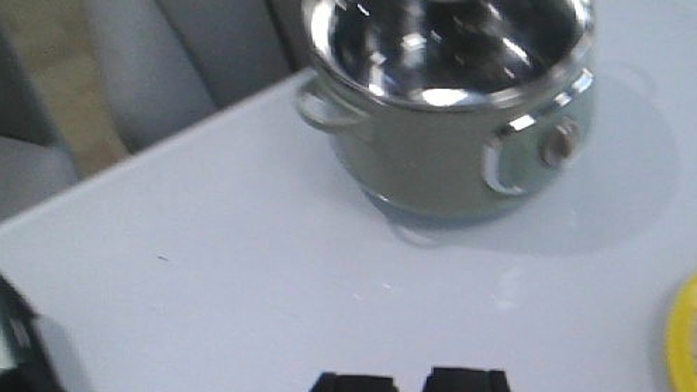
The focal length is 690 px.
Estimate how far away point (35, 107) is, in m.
1.12
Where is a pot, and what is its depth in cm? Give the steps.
Location: (468, 144)
Endpoints: (302, 86), (592, 86)
Size in the image = 592 - 302 = 290 px
Real size ≈ 23.4 cm
Depth = focal length · real size / size in the image = 690 · 23.4 / 290 = 55.7 cm
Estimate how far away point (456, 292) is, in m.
0.59
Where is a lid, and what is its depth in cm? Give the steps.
Location: (421, 31)
Endpoints: (307, 32), (590, 32)
Size in the image = 590 - 307 = 283 px
Real size ≈ 22.7 cm
Depth = focal length · real size / size in the image = 690 · 22.7 / 283 = 55.3 cm
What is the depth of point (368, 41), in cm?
58.0
